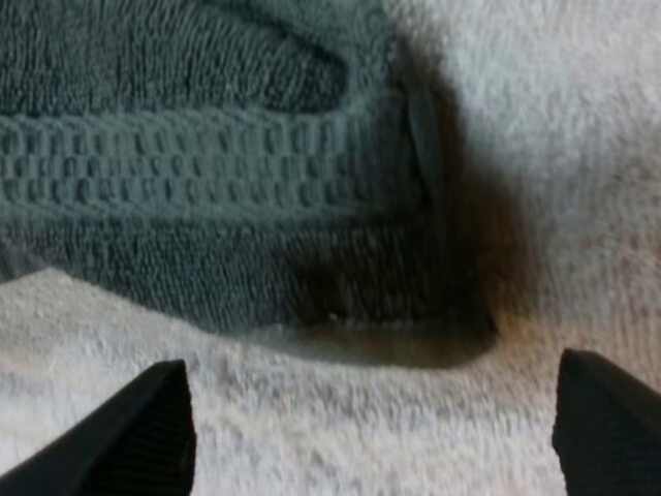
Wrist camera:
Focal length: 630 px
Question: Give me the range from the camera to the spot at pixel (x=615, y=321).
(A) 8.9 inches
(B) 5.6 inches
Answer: B

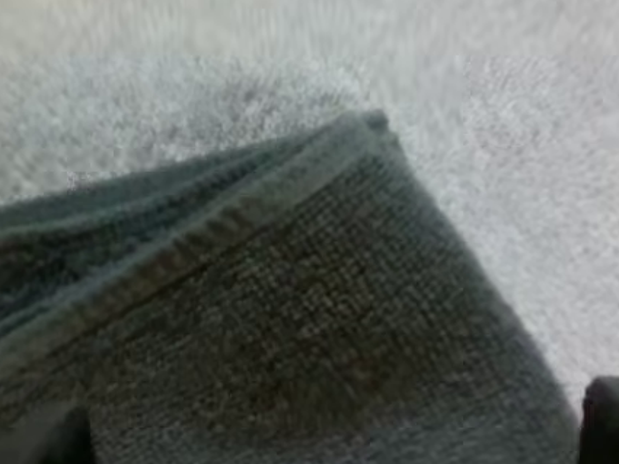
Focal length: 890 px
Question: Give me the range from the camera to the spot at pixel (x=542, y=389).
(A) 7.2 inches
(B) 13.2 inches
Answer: A

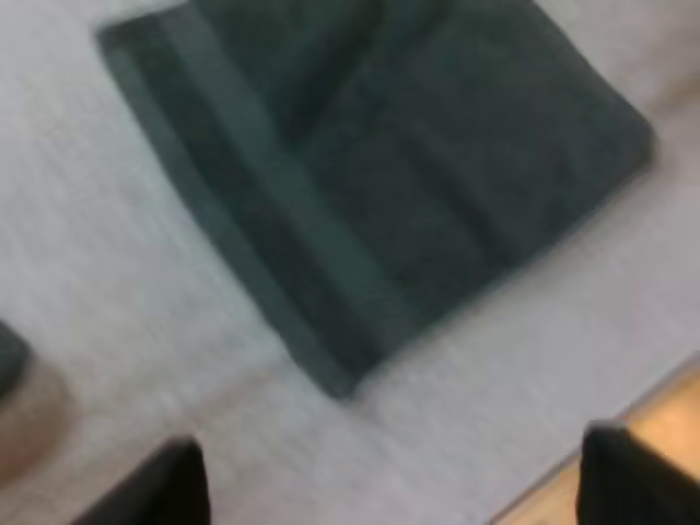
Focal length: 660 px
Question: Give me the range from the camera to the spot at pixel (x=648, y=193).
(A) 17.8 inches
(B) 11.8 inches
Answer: A

